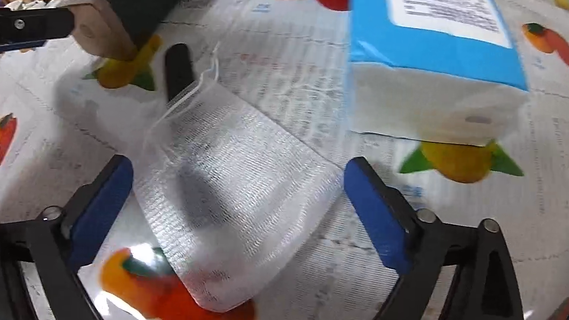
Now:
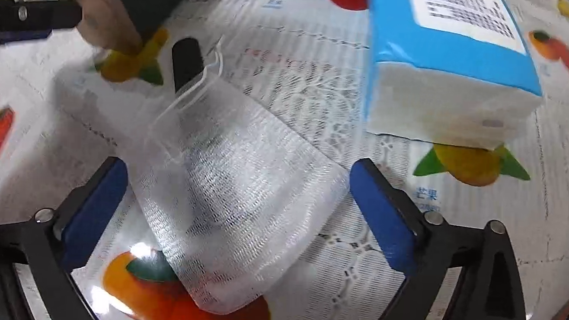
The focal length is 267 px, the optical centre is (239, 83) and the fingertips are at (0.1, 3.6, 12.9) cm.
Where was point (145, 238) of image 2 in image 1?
[141, 238]
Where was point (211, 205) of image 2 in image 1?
[209, 206]
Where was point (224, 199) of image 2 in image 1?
[221, 200]
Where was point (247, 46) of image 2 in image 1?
[236, 50]
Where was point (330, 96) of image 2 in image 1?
[314, 97]
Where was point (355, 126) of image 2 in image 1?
[338, 125]
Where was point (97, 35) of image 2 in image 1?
[94, 43]
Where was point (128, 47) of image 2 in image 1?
[123, 54]
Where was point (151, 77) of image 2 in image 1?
[145, 82]
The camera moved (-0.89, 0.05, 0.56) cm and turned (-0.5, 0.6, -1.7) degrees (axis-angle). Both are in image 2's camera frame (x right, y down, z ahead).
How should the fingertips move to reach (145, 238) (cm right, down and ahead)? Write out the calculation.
Match in image 1: (141, 238)
Lens distortion: too large to triangulate
Depth ~ 11.1 cm
Right of the camera ~ -4.7 cm
Down from the camera ~ 7.8 cm
From the fingertips = (right, down, depth) - fingertips = (-4.7, 7.8, 11.1) - (0.1, 3.6, 12.9) = (-4.8, 4.2, -1.8) cm
Would closing now pinch that exact spot? no
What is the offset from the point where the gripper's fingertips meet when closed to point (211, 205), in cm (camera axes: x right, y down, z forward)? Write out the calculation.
Match in image 1: (209, 206)
Lens distortion: too large to triangulate
Depth ~ 11.8 cm
Right of the camera ~ -1.3 cm
Down from the camera ~ 5.9 cm
From the fingertips = (right, down, depth) - fingertips = (-1.3, 5.9, 11.8) - (0.1, 3.6, 12.9) = (-1.4, 2.3, -1.1) cm
Would closing now pinch that exact spot? no
